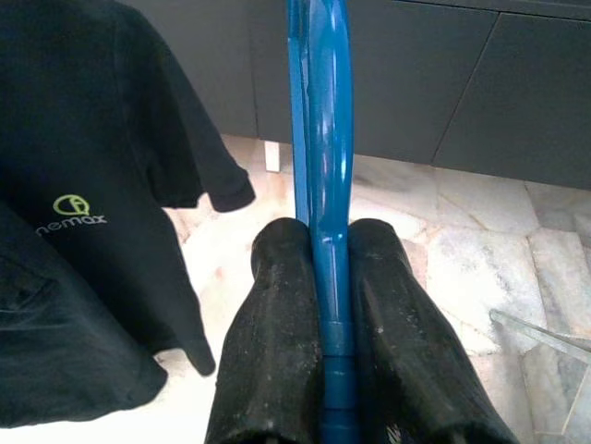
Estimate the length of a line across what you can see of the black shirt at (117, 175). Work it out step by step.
Actual size ≈ 17.9 cm
Edge pixels: (49, 241), (197, 99)
Size in pixels = √((197 - 49)² + (241 - 99)²) = 205 px
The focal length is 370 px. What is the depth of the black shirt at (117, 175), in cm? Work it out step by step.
Distance = focal length · actual size / size in pixels = 370 · 17.9 / 205 = 32.3 cm
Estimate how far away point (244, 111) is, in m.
0.758
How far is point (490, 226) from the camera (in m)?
0.955
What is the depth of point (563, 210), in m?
0.981
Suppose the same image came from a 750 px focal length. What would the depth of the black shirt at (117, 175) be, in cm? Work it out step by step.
Distance = focal length · actual size / size in pixels = 750 · 17.9 / 205 = 65.5 cm
